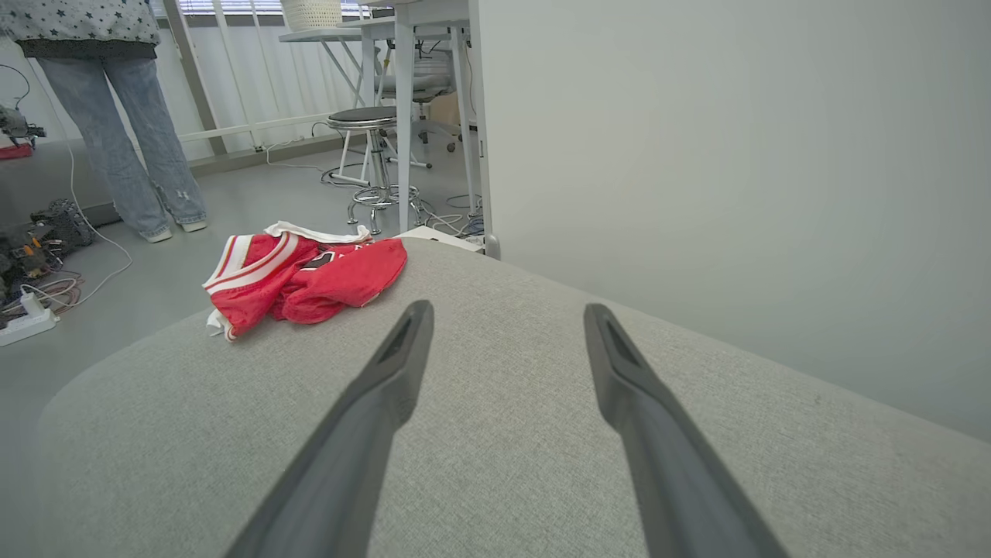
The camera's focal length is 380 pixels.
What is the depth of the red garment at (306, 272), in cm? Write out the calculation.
Actual size ~ 22.8 cm
Endpoints: (209, 293), (404, 251)
Apparent size = sqrt((404 - 209)**2 + (293 - 251)**2) = 199 px
Depth = focal length * actual size / apparent size = 380 * 22.8 / 199 = 43.5 cm
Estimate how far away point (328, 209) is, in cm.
187.9
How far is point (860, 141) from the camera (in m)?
0.395
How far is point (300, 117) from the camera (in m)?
2.936
